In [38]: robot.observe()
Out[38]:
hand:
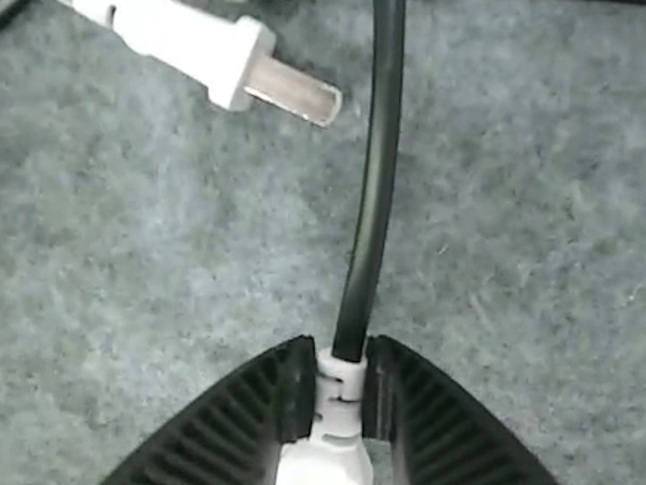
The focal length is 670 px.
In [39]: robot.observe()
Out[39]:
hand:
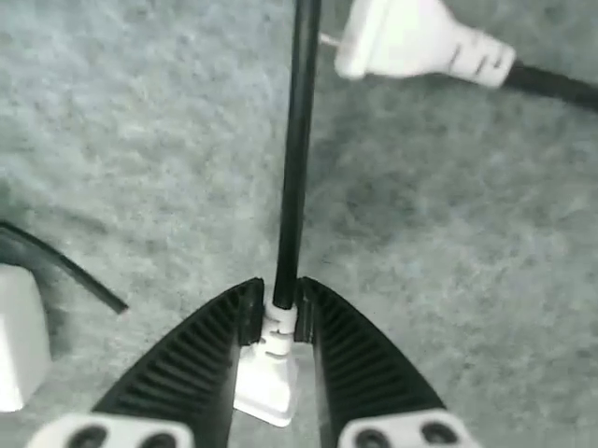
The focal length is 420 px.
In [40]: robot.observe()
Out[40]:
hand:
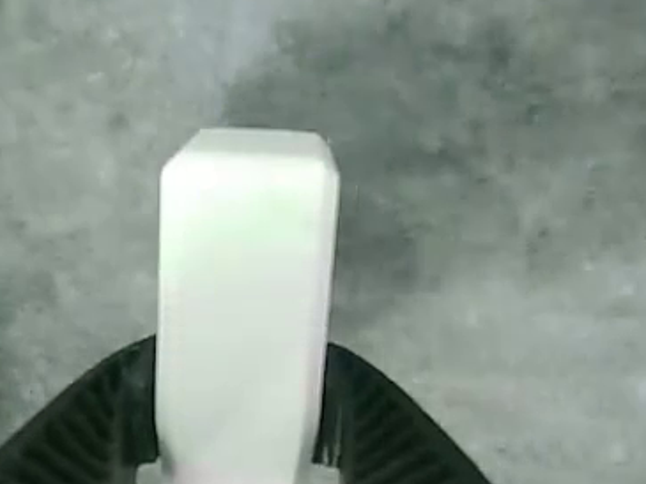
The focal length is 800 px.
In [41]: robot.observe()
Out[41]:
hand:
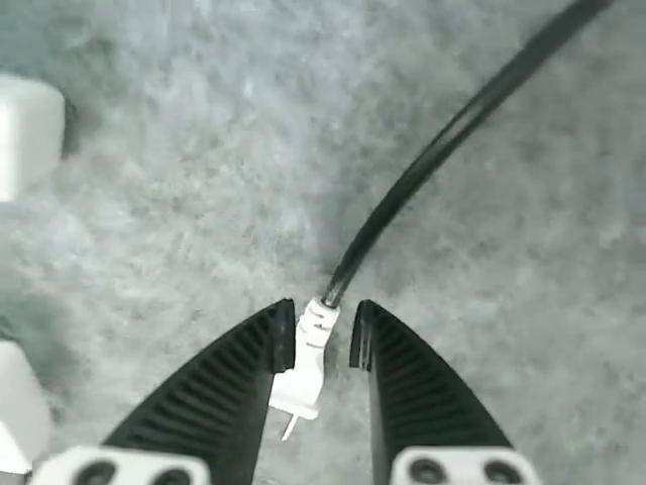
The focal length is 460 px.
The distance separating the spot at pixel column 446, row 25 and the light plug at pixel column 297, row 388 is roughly 116 mm.
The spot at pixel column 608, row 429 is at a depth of 168 mm.
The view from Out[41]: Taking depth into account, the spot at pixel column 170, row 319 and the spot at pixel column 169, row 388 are 66 mm apart.
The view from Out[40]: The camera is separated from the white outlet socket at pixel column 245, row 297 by 106 mm.
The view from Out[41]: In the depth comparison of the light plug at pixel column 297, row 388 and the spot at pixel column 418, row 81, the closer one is the spot at pixel column 418, row 81.
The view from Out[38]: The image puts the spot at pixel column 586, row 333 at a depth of 139 mm.
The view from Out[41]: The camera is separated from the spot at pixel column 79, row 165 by 132 mm.
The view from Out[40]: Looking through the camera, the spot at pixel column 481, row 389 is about 165 mm away.
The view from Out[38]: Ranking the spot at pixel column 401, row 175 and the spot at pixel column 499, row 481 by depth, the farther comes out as the spot at pixel column 401, row 175.
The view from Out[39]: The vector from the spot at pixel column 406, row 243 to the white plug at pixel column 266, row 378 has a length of 60 mm.
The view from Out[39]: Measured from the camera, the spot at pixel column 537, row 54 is 107 mm away.
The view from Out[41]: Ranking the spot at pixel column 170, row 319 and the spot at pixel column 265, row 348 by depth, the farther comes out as the spot at pixel column 170, row 319.
